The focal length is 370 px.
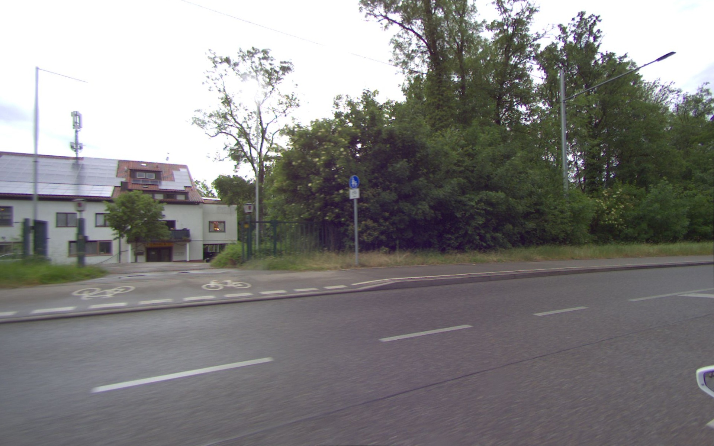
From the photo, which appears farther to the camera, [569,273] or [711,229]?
[711,229]

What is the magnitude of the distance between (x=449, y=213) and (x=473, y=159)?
11.4 ft

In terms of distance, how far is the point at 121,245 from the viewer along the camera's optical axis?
130ft

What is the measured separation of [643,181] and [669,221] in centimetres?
825

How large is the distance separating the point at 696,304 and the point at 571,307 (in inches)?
103

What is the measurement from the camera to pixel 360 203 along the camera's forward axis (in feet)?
47.2

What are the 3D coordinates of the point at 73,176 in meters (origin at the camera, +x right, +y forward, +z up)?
(-34.48, 44.04, 5.68)

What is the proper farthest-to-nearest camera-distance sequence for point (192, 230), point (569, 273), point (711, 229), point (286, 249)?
point (192, 230)
point (711, 229)
point (286, 249)
point (569, 273)

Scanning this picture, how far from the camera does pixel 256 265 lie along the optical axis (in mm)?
11724

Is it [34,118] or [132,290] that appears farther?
[34,118]

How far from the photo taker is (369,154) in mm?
15692

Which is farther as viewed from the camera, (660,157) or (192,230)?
(192,230)

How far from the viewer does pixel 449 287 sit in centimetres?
843

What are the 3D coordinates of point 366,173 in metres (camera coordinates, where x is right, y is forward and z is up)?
(0.26, 14.75, 2.01)

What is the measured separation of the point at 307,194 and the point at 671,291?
12.3 m

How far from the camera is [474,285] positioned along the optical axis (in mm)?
8577

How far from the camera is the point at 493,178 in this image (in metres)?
17.7

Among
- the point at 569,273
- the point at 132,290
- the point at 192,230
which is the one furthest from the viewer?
the point at 192,230

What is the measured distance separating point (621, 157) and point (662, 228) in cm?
1159

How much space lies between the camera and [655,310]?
634cm

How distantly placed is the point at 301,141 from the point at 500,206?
949 centimetres

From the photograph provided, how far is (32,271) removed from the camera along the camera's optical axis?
799 cm

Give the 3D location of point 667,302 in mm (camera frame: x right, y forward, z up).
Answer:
(5901, 7018, -1418)
